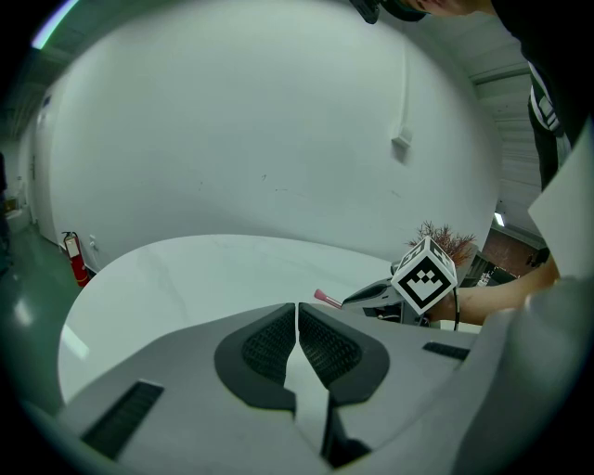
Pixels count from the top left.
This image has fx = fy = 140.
[request] How much is the distance from the spot at pixel (210, 244) to the point at (327, 298) (centimeters)? No need to be exact. Number only.
[reply] 35
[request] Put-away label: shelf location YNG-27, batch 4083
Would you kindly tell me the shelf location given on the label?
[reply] Shelf location YNG-27
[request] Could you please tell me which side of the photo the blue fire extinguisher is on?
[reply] The fire extinguisher is on the left side, but it is red rather than blue.
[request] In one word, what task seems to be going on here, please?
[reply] Manipulation
[request] The spot at pixel (283, 149) — depth (centimeters)? No need to be exact. Number only.
[reply] 48
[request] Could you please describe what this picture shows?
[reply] A fisheye view looks past a gripper's dark jaws over a white rounded table, with a person at the right using another device bearing a black-and-white marker cube near a small pink-tipped item, in a room with a pale wall.
[request] I need to know: is the spot at pixel (328, 244) nearer the camera than the point at (327, 298) is? (yes/no)
[reply] No
[request] From the spot at pixel (283, 149), how far is the spot at pixel (203, 291) (centimeters)? No need to be exact. Number only.
[reply] 51
